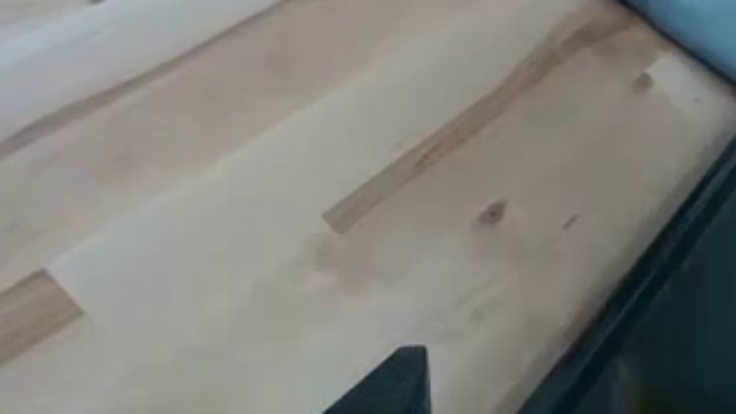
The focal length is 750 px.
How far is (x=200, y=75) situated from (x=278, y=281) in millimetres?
101

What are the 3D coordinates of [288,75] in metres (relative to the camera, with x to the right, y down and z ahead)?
(-0.035, -0.060, 0.356)

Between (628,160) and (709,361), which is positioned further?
(628,160)

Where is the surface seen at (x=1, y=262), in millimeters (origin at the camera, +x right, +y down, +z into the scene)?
(-129, 20, 281)

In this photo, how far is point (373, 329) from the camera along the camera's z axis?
30.8 cm

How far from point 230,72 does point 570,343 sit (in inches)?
7.69

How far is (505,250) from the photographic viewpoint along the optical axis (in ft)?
1.128

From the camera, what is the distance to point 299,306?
30.4 centimetres

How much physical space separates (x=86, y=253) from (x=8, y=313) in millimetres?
34

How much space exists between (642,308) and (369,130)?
0.155 meters

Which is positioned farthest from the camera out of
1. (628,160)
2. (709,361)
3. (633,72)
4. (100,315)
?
(633,72)

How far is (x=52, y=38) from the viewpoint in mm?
330

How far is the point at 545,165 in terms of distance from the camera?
375 mm

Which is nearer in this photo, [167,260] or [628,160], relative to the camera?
[167,260]

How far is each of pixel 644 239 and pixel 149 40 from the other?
254mm

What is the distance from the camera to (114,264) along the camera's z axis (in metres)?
0.292

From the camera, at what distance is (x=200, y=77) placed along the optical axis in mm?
341

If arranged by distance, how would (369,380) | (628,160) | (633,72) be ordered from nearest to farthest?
1. (369,380)
2. (628,160)
3. (633,72)

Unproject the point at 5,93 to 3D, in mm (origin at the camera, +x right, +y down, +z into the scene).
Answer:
(-140, -44, 313)

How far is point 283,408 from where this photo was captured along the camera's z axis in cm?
28.3

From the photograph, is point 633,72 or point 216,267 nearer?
point 216,267

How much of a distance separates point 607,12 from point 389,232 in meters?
0.218

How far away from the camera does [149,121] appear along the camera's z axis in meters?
0.324
